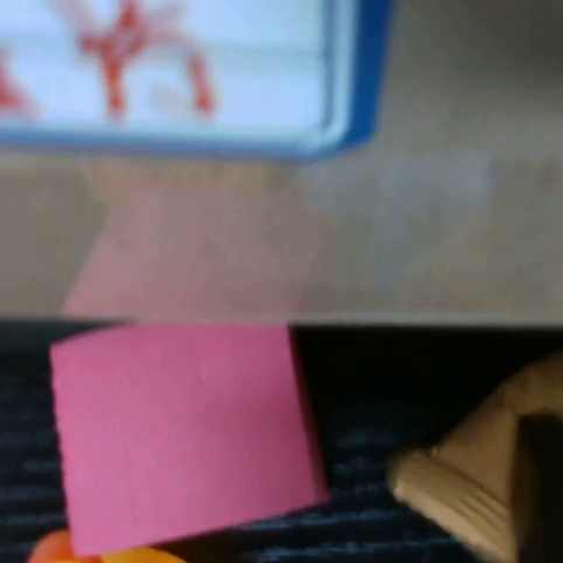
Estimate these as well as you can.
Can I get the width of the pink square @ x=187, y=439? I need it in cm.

3.7 cm

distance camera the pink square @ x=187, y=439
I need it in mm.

107 mm

